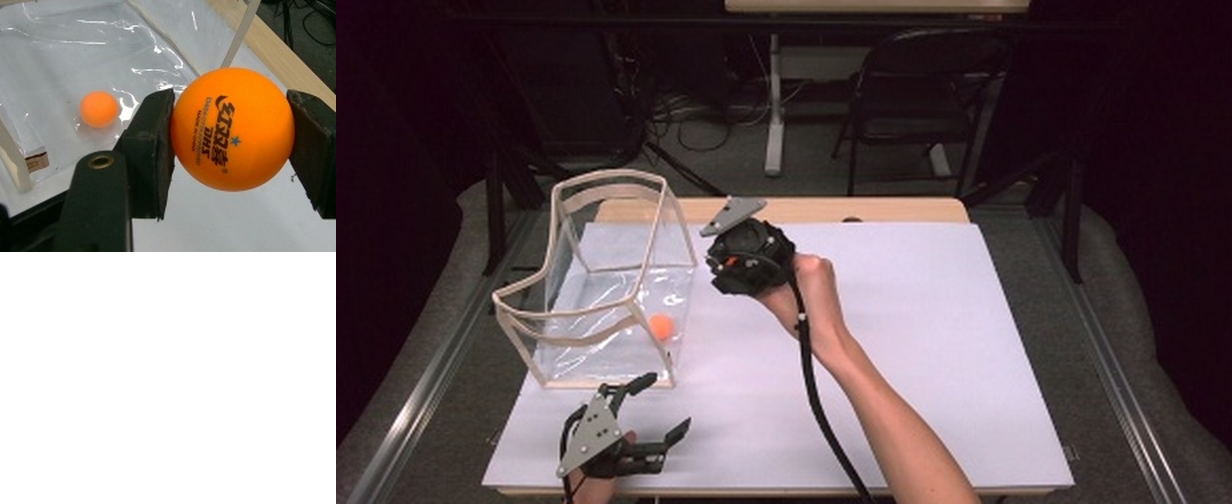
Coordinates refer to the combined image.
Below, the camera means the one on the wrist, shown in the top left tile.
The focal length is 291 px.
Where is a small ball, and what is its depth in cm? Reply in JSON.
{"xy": [98, 111], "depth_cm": 30.0}
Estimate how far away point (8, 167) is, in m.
0.276
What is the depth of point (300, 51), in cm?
151.9
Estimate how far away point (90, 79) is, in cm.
35.6
